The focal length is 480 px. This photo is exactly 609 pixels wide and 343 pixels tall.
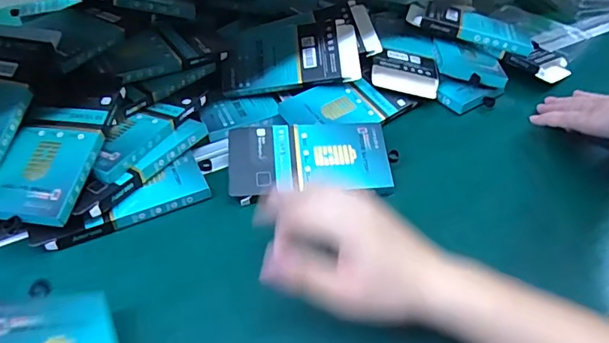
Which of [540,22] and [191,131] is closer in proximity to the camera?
[191,131]

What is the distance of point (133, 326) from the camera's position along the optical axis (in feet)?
1.132

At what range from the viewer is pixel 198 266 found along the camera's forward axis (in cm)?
39.5

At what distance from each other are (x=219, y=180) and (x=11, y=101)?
19.3cm

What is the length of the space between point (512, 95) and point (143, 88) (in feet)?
1.364

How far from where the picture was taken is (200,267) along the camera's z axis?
394mm

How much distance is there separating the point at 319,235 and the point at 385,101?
250 millimetres

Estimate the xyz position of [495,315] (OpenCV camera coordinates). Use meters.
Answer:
(0.119, 0.090, 0.297)

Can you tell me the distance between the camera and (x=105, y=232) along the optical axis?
0.416 metres

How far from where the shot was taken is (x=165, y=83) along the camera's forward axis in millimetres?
504

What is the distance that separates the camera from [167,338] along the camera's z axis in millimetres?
344

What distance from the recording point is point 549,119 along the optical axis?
49.3 centimetres

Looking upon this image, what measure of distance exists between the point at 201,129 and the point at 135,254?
0.150m

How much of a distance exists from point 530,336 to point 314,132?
0.265 meters

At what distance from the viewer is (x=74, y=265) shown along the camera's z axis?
385 millimetres

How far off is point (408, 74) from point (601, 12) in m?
0.376

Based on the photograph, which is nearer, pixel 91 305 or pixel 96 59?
pixel 91 305

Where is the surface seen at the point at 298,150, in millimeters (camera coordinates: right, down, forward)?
(-6, -21, 465)

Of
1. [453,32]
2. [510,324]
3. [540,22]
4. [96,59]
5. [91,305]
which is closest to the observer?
[510,324]

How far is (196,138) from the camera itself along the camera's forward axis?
0.483 meters

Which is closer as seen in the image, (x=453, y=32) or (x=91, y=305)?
(x=91, y=305)

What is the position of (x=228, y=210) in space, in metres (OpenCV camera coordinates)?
(-0.070, 0.036, 0.439)

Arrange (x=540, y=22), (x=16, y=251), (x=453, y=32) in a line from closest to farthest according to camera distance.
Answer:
(x=16, y=251) < (x=453, y=32) < (x=540, y=22)
